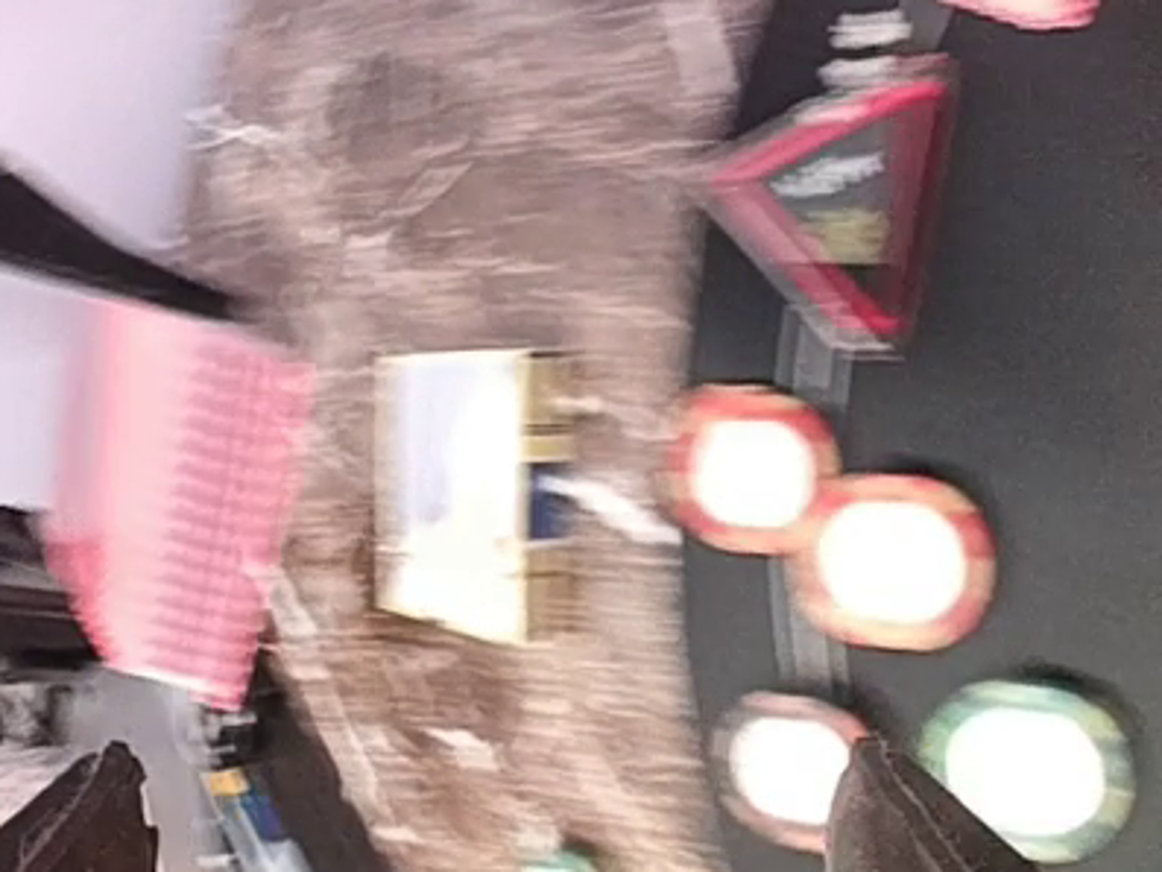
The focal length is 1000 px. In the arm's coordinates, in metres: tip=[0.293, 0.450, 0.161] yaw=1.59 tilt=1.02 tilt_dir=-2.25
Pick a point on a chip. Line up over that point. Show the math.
Chip: pixel (1031, 756)
Going straight down, the gripper lands at: (1039, 607)
Error right in the picture ≈ 0.002 m
Error up in the picture ≈ -0.031 m
Picture right, in the arm's axes = (cos(yaw), sin(yaw)) = (cos(1.59), sin(1.59)) = (-0.019, 1.000)
Picture up, in the arm's axes = (-sin(yaw), cos(yaw)) = (-1.000, -0.019)
Move = error right * picture right + error up * picture up = 0.002 * (-0.019, 1.000) + (-0.031) * (-1.000, -0.019) = (0.031, 0.003) m
Target = tip + move = (0.293, 0.450) + (0.031, 0.003) = (0.324, 0.453) m
Distance to move = sqrt(0.031^2 + 0.003^2) = 0.031 m
Lined up to begin with (within 0.02 m)? 0.031 >= 0.02, so no
